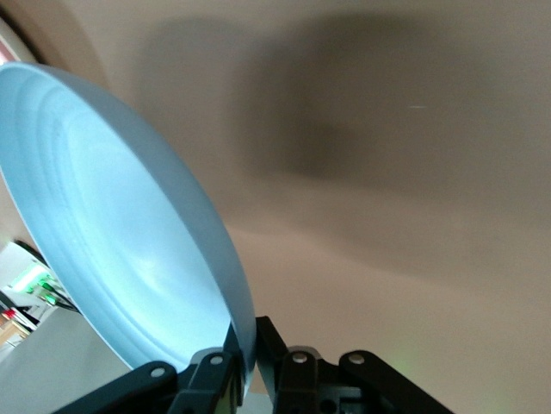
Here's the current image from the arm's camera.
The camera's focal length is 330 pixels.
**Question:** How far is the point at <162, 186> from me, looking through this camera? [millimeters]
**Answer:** 105 millimeters.

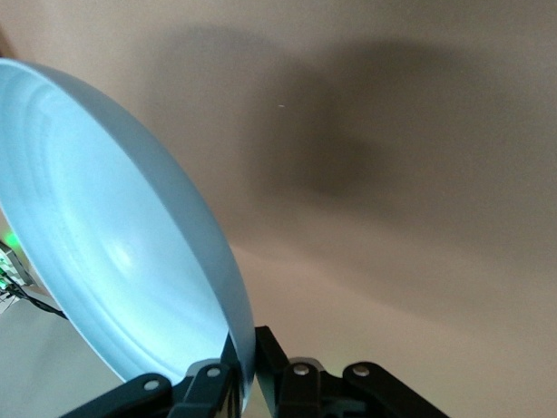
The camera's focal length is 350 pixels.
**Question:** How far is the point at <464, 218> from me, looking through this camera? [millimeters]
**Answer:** 225 millimeters.

